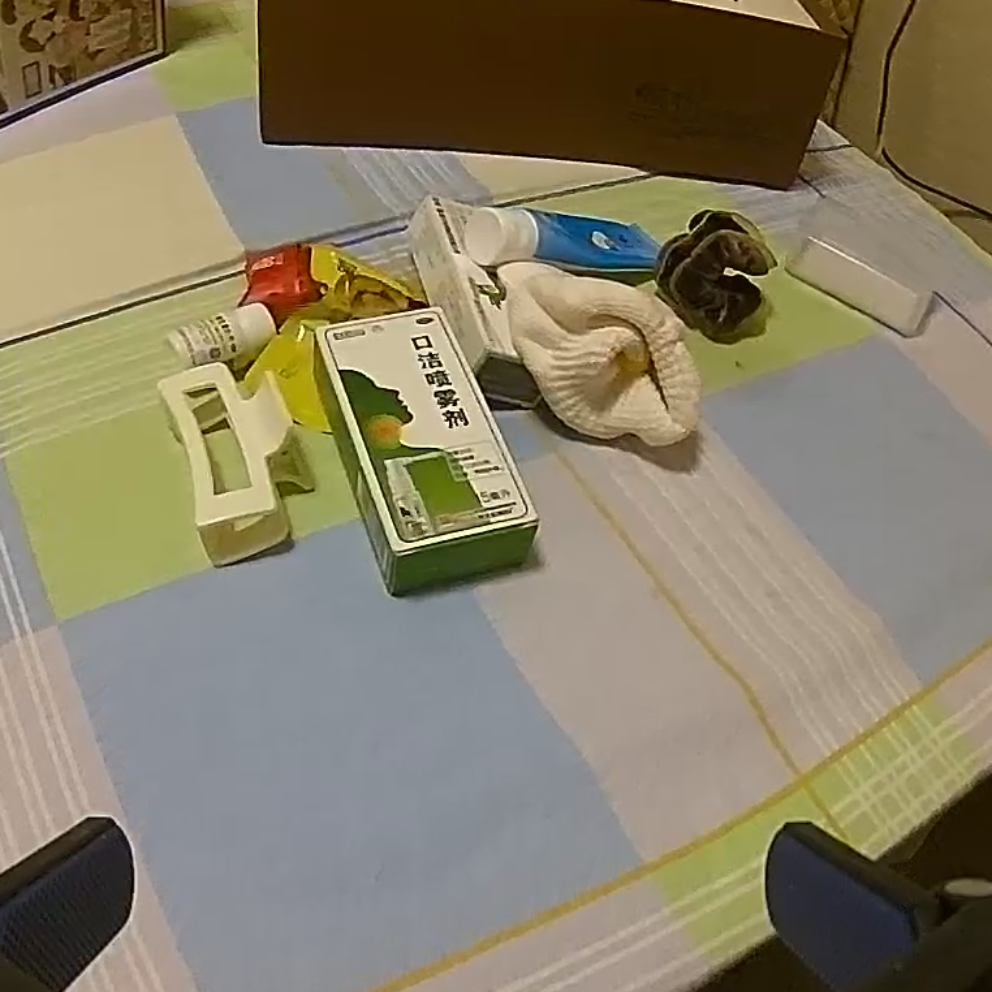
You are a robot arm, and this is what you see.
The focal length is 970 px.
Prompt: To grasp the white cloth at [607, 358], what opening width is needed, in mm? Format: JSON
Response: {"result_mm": 81}

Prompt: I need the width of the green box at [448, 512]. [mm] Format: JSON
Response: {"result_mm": 61}

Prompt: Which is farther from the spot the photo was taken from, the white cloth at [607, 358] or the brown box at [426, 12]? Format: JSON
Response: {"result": "brown box"}

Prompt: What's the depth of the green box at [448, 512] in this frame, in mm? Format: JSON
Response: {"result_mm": 352}

